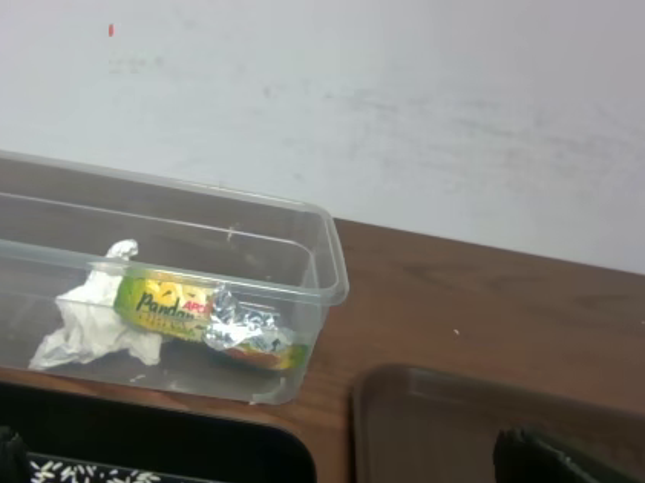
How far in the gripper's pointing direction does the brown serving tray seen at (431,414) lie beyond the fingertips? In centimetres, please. 20.2 cm
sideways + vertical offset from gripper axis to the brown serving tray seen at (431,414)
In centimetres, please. right 12.2 cm / down 16.9 cm
